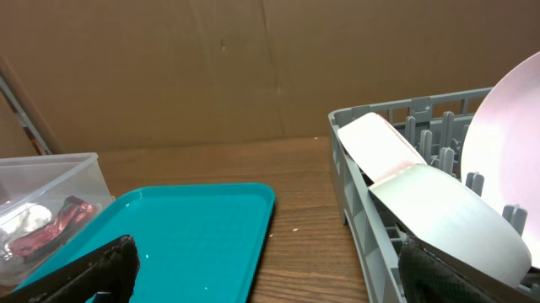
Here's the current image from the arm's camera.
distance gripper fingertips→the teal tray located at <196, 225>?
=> Approximately 338 mm.
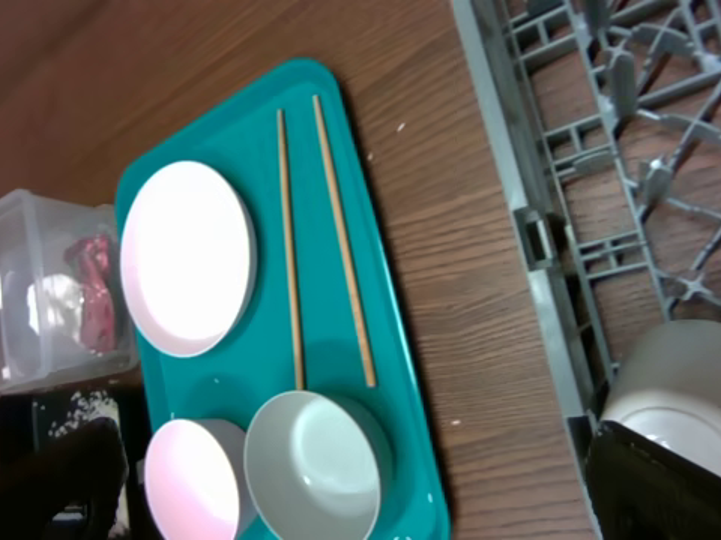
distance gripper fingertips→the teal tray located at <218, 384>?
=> Approximately 395 mm.
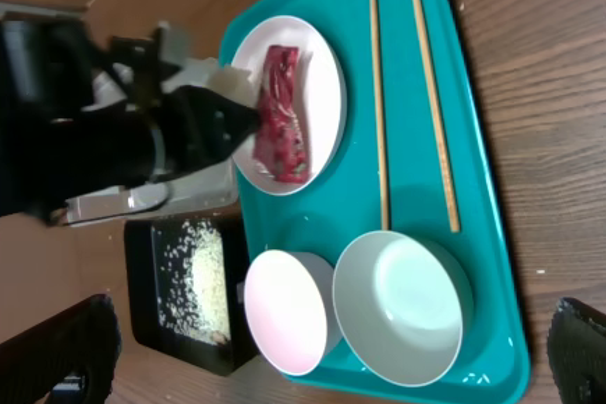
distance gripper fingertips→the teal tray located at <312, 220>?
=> Approximately 376 mm.
